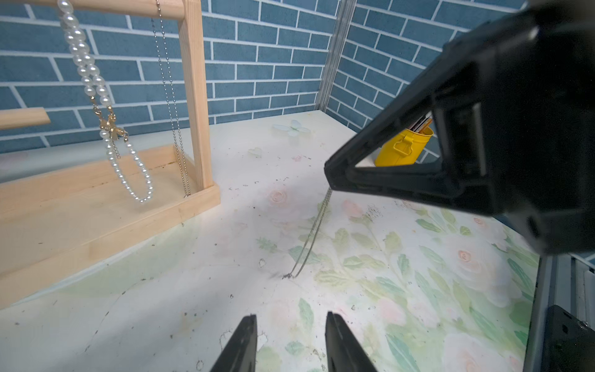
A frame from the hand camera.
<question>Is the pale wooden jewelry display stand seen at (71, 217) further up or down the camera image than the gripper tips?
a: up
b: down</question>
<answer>a</answer>
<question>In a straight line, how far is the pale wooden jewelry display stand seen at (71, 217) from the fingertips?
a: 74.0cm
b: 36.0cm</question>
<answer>b</answer>
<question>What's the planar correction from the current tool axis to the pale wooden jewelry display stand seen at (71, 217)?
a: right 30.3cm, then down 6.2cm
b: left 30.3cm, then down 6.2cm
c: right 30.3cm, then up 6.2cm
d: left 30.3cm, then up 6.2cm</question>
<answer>b</answer>
